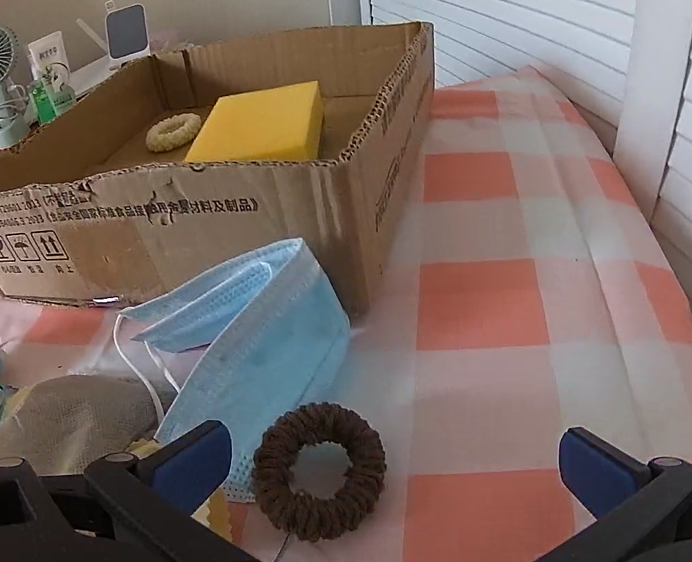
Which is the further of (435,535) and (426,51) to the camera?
(426,51)

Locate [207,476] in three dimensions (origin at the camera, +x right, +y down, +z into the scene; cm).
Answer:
(-3.5, 4.7, 11.6)

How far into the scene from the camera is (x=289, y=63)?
39.7cm

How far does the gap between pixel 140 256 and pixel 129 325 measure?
4.4cm

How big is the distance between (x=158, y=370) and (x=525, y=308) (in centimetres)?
16.8

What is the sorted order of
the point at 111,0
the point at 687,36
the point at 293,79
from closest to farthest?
the point at 687,36
the point at 293,79
the point at 111,0

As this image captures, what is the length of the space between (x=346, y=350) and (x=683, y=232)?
0.240 meters

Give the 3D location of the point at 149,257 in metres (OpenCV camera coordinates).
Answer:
(-0.090, -0.012, 0.224)

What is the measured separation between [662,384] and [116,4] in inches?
40.16

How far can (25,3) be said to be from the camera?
729 mm

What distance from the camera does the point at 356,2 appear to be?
91.3cm

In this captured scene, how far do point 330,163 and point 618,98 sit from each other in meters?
0.307

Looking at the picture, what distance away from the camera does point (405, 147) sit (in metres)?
0.274

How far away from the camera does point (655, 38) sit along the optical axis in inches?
9.85

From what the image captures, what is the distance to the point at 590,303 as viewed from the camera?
0.695 feet

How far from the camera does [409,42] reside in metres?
0.364

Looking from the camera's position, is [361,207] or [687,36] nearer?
[361,207]

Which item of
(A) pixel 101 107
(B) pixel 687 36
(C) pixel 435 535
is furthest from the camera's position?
(A) pixel 101 107

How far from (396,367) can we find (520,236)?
0.104 m

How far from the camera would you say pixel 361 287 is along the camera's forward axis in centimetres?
21.1

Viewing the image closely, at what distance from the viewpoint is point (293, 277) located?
18.0 cm

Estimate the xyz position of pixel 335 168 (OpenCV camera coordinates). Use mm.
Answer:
(-4, -39, 174)

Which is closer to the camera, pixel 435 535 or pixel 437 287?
pixel 435 535
